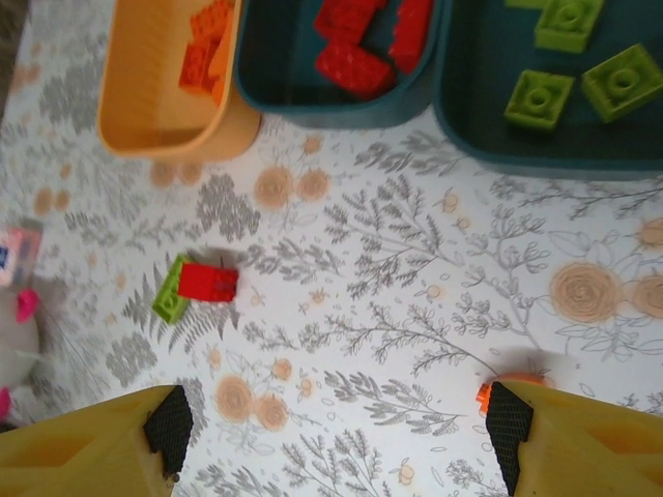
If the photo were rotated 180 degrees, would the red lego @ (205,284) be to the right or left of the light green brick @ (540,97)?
right
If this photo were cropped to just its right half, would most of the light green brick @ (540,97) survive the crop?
yes
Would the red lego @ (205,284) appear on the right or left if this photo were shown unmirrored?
left
